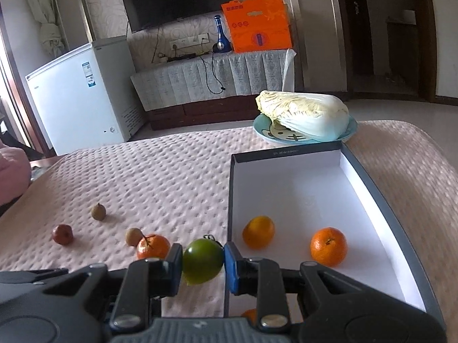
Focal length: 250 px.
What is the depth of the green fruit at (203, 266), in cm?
13.9
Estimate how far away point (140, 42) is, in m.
1.968
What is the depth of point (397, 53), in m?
2.057
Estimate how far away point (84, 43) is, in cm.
202.0
